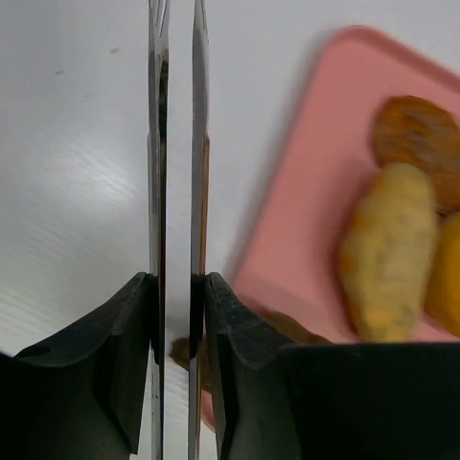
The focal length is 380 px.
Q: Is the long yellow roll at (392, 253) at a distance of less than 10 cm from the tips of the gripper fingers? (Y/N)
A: N
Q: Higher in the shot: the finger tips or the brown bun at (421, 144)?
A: the brown bun at (421, 144)
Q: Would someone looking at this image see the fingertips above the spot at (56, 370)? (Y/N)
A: Y
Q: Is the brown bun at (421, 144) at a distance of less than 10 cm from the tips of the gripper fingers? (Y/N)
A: N
